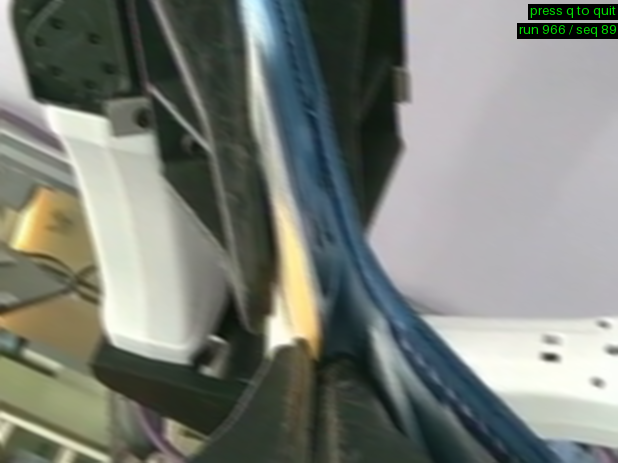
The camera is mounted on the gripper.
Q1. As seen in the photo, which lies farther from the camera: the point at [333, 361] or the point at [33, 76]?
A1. point at [33, 76]

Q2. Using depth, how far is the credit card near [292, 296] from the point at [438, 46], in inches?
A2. 22.4

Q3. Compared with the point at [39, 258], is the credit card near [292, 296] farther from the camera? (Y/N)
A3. N

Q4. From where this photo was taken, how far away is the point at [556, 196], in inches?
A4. 29.3

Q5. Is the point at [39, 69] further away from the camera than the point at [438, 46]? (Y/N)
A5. N

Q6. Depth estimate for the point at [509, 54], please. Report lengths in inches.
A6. 27.0

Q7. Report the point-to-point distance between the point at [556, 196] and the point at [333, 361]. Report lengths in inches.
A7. 25.3

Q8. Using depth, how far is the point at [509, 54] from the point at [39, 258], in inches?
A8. 17.5

